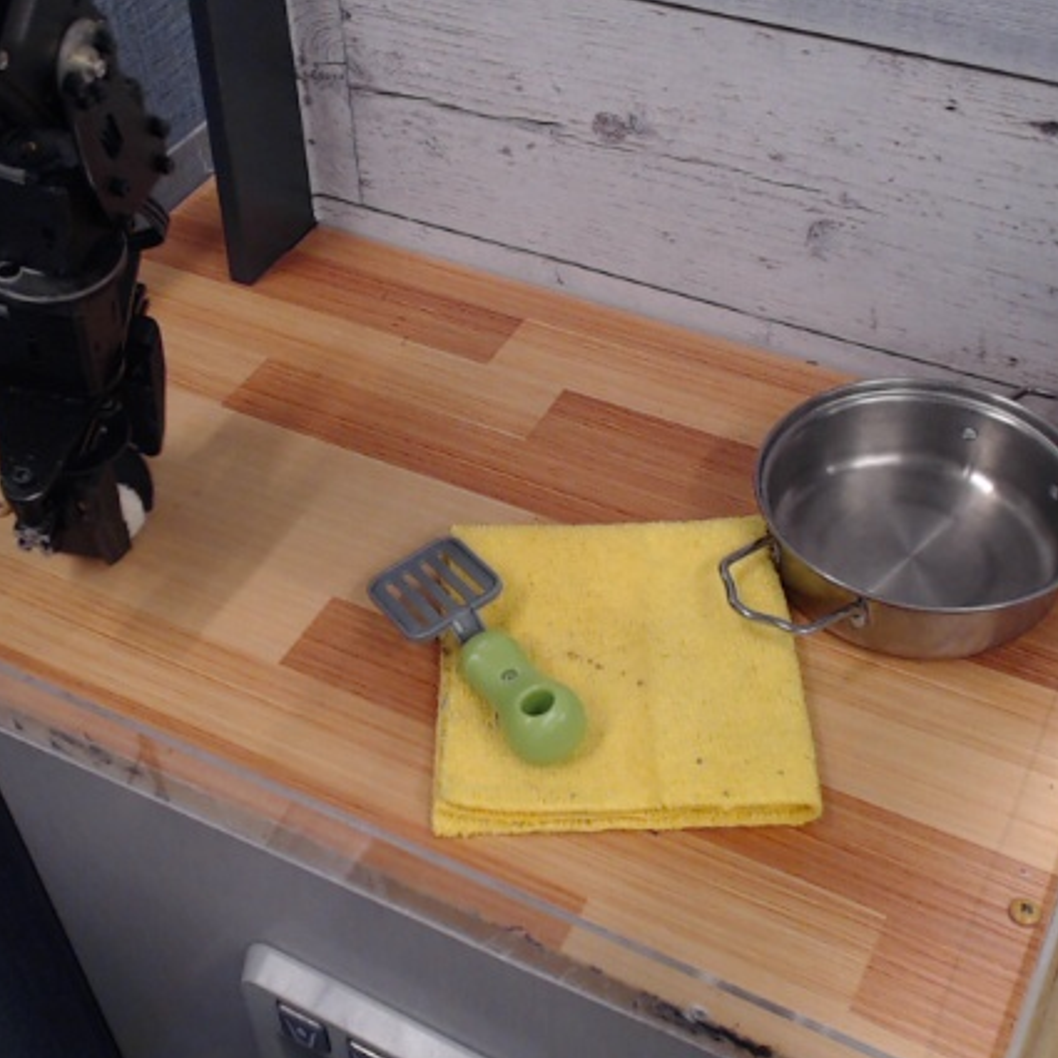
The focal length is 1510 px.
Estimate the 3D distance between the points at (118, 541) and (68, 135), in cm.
13.5
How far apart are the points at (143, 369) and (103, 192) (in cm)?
10.5
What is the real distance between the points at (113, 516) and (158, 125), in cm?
11.9
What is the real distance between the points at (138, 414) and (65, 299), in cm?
9.9
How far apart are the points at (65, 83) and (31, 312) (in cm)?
8.0
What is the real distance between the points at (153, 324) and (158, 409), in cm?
3.2
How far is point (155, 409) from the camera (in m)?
0.48
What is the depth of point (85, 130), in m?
0.35
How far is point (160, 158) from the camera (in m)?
0.40
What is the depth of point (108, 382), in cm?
43.3
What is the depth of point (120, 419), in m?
0.49
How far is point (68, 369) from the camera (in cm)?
42.0
